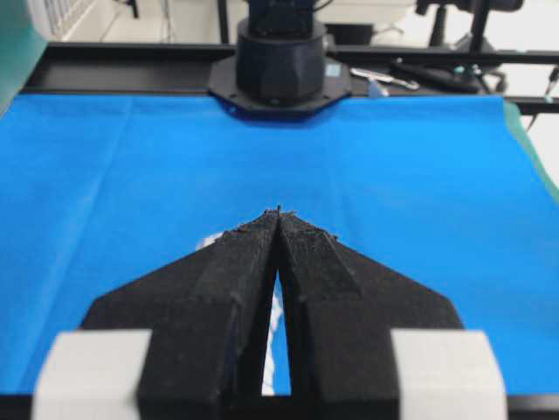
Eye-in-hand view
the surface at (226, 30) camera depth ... 1534 millimeters
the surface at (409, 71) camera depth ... 877 millimeters
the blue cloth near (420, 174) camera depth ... 635 millimeters
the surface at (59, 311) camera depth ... 98 millimeters
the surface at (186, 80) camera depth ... 851 millimeters
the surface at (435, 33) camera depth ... 2399 millimeters
